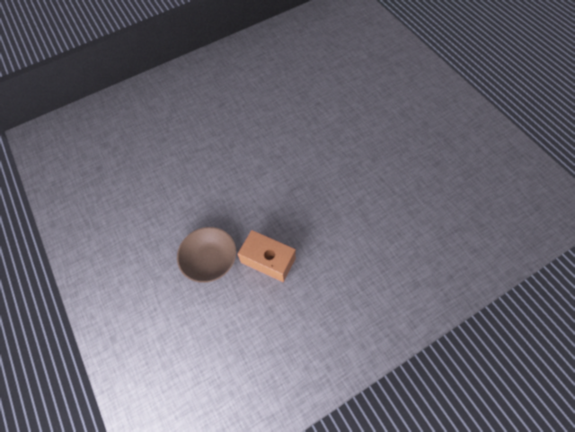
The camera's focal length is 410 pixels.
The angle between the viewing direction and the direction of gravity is 27 degrees.
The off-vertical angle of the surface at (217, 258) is 90 degrees.
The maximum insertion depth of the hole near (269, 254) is 3 centimeters.
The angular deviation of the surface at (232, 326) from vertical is 90 degrees.
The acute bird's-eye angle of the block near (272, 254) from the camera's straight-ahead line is 60 degrees.
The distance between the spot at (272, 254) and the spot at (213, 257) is 13 centimeters.
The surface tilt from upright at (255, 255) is 89 degrees.
